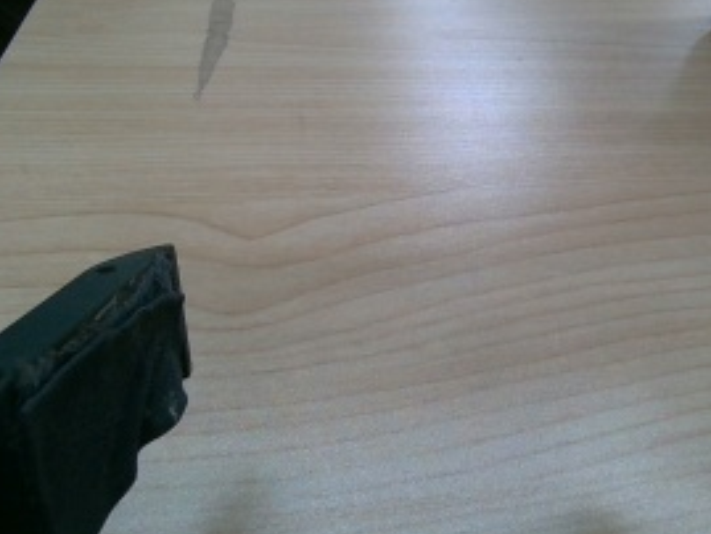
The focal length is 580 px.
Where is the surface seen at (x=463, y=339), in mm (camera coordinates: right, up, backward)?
(26, -17, -137)

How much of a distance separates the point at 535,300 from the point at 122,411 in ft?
0.338

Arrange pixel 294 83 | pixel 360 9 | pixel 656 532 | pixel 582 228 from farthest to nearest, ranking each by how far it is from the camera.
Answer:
1. pixel 360 9
2. pixel 294 83
3. pixel 582 228
4. pixel 656 532

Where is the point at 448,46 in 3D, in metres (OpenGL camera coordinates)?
(0.038, 0.089, -0.227)

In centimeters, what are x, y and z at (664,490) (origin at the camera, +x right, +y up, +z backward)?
(6.4, -4.6, -11.3)

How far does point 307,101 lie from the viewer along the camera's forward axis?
0.661 ft

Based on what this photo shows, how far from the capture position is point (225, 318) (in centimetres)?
14.2

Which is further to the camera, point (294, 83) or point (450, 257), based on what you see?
point (294, 83)

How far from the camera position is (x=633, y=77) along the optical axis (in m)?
0.215

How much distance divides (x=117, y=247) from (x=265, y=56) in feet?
0.333

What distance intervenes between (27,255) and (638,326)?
0.516 ft

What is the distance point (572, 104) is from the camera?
7.98 inches

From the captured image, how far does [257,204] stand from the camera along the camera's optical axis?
0.167 metres

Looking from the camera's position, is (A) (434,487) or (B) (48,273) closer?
(A) (434,487)

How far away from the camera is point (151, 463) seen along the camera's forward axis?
0.390ft

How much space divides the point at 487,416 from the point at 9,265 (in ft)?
0.407

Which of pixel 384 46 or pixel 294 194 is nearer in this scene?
pixel 294 194

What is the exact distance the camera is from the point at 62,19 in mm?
236

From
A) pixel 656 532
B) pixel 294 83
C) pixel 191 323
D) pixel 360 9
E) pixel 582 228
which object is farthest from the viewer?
pixel 360 9

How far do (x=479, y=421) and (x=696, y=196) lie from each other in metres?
0.108

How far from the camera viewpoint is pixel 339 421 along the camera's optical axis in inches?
4.89

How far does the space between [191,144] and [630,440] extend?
0.492 feet

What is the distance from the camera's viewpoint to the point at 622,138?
0.620ft
